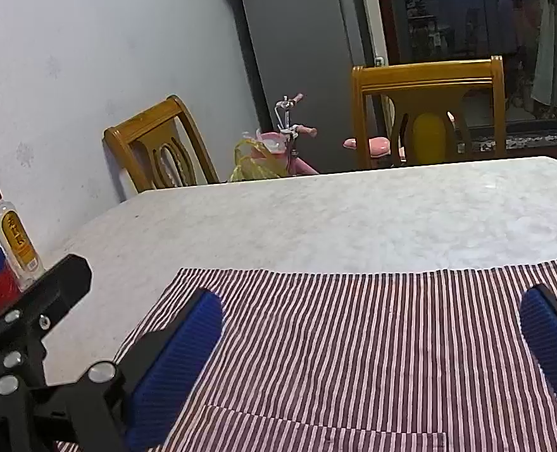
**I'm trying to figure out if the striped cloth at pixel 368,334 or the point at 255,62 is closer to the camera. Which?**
Closer: the striped cloth at pixel 368,334

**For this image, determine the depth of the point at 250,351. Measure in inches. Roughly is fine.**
Roughly 18 inches.

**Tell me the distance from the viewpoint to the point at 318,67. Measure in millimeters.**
It's roughly 1808 millimeters from the lens.

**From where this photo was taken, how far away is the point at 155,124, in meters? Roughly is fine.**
That's 1.27 meters.

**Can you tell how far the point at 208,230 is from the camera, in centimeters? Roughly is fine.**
Close to 77 centimeters.

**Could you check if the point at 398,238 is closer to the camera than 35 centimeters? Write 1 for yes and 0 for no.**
0

